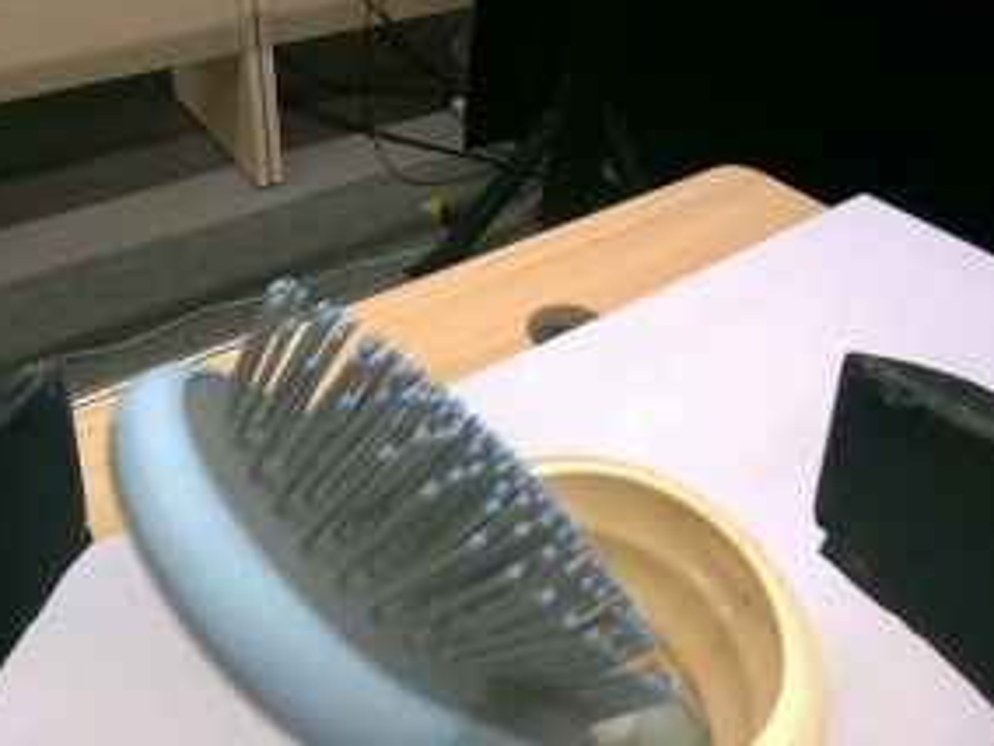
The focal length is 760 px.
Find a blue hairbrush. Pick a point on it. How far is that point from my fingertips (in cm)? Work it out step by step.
Where the fingertips would meet: at (453, 377), depth ≈ 11.4 cm
Blue hairbrush: at (348, 551), depth ≈ 9.1 cm
Ahead = object depth - fingertip depth = 9.1 - 11.4 = -2.3 cm
Right of the fingertips ≈ -1.4 cm
Down from the fingertips ≈ 1.9 cm
Straight-line distance = sqrt(ahead^2 + right^2 + down^2) = sqrt((-2.3)^2 + (-1.4)^2 + 1.9^2) = 3.3 cm
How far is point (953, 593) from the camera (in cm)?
7.3
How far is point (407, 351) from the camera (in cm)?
42.3
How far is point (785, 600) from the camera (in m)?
0.184
